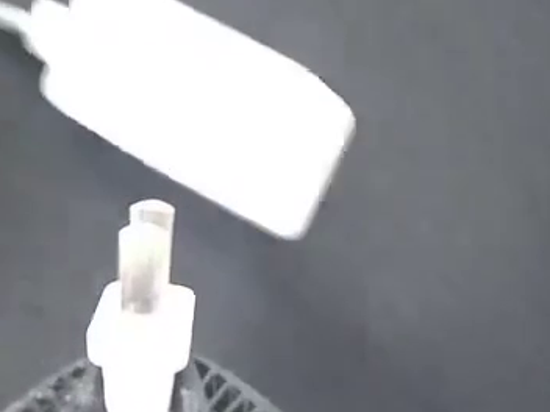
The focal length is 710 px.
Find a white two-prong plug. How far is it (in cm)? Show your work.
Position in the image: (139, 330)
Edges: (90, 357), (183, 367)
Size in the image = √((183 − 90)² + (367 − 357)²) = 94 px
Actual size ≈ 1.6 cm
Depth = focal length × actual size / size in the image = 710 × 1.6 / 94 = 12.1 cm
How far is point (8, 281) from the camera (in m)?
0.16
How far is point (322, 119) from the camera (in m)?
0.14
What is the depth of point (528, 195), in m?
0.17
